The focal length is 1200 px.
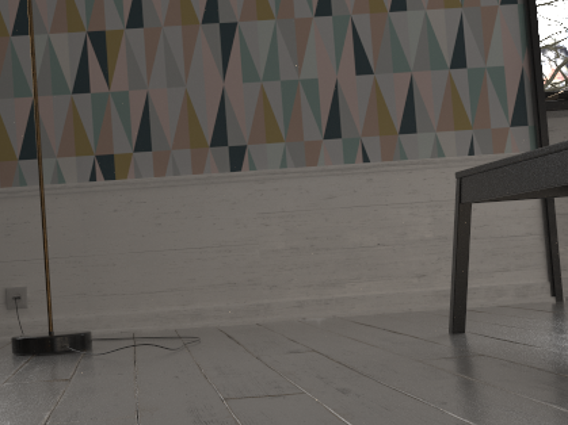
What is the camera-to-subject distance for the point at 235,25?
15.6 feet

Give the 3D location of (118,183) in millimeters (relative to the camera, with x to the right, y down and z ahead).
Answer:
(-645, -114, 4634)

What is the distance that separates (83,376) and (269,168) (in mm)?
1985

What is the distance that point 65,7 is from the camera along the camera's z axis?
466 centimetres

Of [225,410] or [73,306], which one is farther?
[73,306]

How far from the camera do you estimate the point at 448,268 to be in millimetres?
4808

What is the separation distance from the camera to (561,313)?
13.4ft

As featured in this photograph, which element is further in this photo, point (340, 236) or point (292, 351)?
point (340, 236)

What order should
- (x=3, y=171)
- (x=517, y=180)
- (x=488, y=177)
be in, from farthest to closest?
1. (x=3, y=171)
2. (x=488, y=177)
3. (x=517, y=180)

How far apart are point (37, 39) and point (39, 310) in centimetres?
106

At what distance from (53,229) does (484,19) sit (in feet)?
6.26

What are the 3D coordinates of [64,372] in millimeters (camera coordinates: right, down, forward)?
(-557, 407, 3012)

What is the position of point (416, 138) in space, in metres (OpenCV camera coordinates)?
(0.52, -0.29, 4.82)

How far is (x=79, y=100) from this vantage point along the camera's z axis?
466 cm

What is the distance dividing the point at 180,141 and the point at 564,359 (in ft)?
7.95

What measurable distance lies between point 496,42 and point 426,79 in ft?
1.05

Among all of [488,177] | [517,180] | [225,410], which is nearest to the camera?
[225,410]

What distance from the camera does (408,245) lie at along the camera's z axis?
15.7 feet

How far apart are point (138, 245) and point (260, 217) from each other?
49 centimetres

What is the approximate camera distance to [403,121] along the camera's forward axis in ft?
15.8

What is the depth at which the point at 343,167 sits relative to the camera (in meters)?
4.75

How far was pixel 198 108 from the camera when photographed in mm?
4716

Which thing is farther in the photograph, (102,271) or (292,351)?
(102,271)
